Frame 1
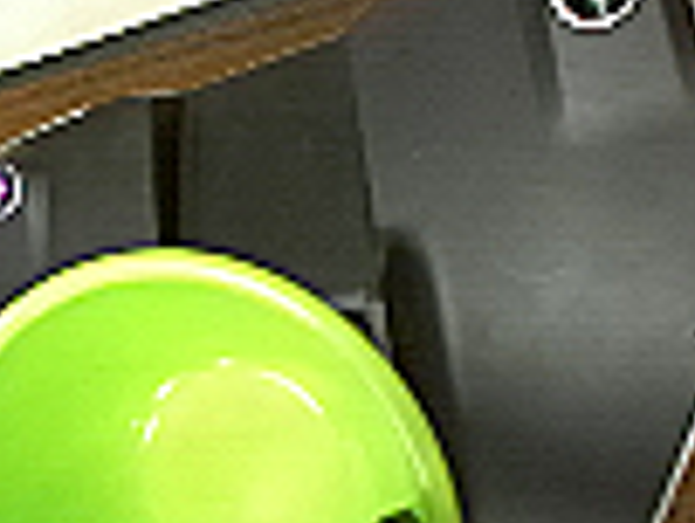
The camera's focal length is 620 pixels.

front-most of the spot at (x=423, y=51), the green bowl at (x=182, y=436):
the green bowl at (x=182, y=436)
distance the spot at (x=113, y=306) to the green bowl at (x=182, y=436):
4.4 cm
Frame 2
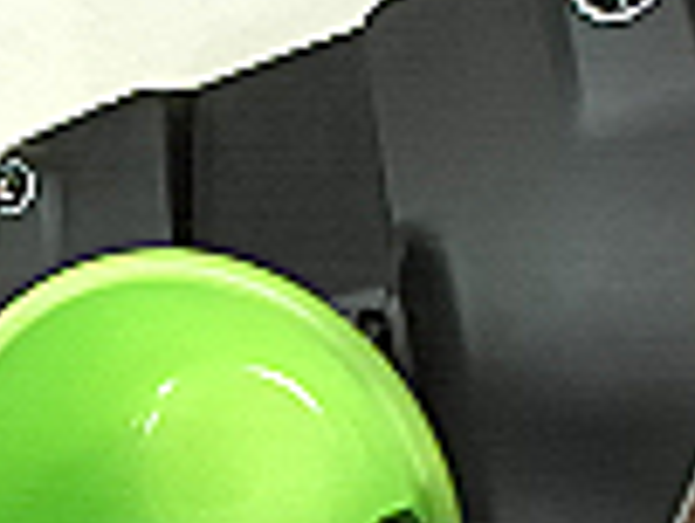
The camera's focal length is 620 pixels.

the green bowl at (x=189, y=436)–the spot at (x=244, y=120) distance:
42.6 cm
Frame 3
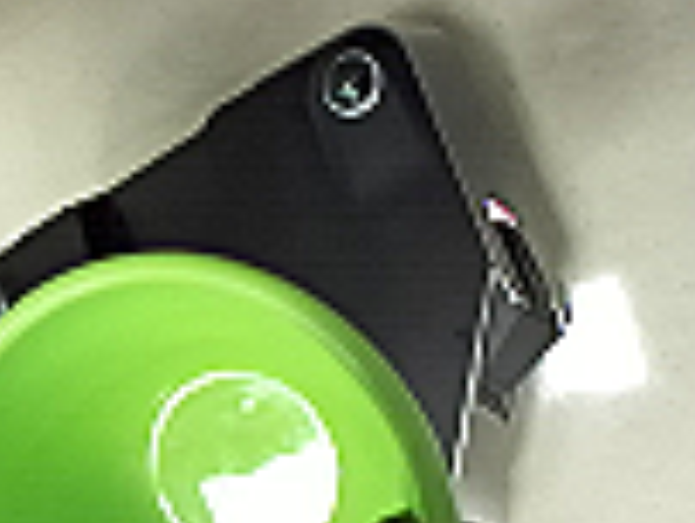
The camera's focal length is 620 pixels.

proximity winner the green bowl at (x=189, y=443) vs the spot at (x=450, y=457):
the green bowl at (x=189, y=443)
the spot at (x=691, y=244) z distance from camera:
69.6 cm
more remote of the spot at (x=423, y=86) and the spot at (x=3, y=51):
the spot at (x=3, y=51)
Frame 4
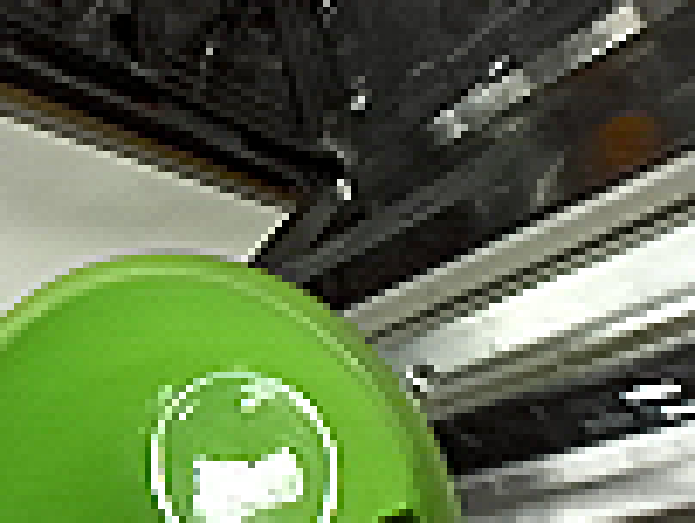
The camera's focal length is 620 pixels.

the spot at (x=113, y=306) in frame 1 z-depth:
15.7 cm
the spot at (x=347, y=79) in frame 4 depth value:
87.9 cm
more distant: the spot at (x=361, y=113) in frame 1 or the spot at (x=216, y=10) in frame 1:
the spot at (x=216, y=10) in frame 1
